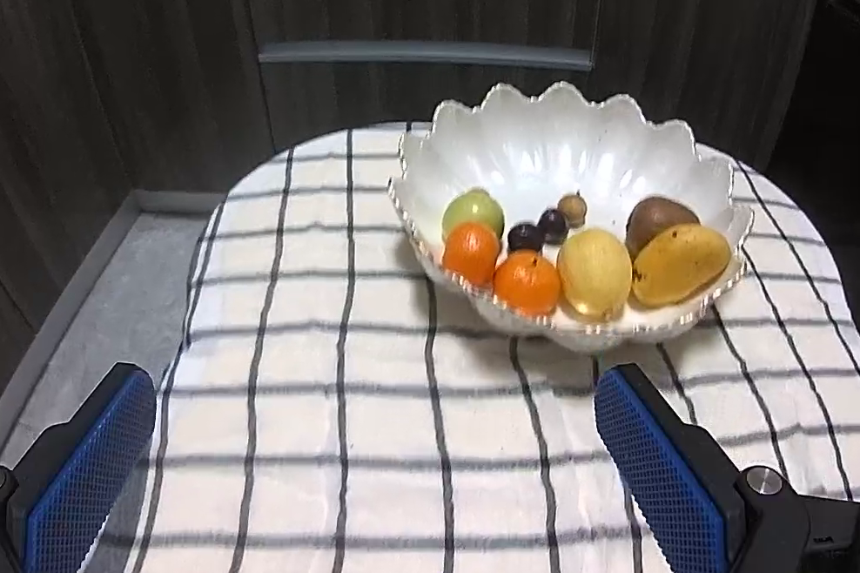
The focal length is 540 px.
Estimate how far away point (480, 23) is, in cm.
83.1
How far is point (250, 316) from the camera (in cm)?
38.8
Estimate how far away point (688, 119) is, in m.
0.87
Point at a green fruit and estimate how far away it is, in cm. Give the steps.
Position in the image: (475, 203)
Opposite edges: (443, 214), (502, 212)
Span in pixels = √((502 − 443)² + (214 − 212)²) = 59 px
Real span ≈ 4.4 cm
Depth = focal length × real span / span in pixels = 540 × 4.4 / 59 = 40.3 cm
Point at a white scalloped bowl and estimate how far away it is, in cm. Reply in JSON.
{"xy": [528, 148], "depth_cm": 48.8}
